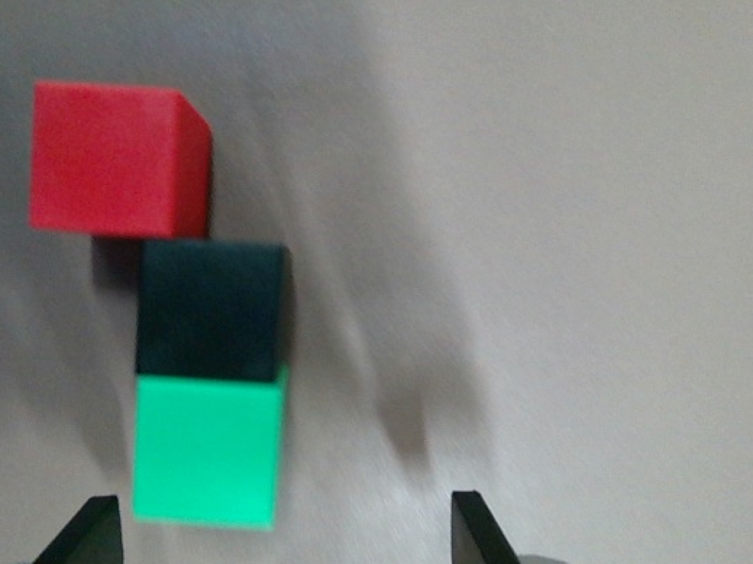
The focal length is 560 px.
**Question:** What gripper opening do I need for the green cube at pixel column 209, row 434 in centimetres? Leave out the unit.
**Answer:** 3.3

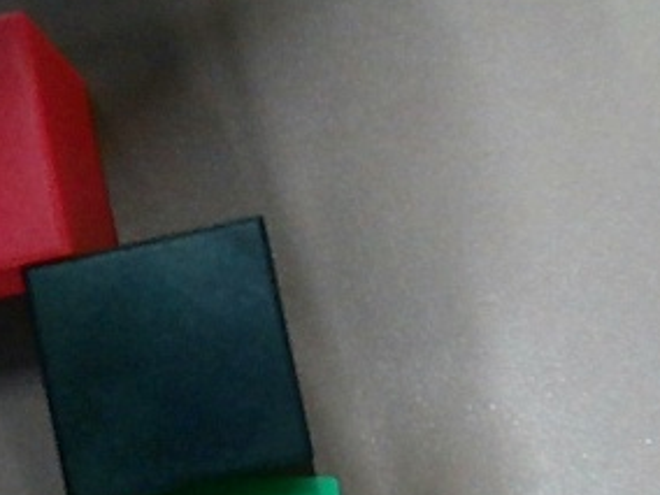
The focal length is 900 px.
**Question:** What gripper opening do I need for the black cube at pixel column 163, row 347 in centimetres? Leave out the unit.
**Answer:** 3.3

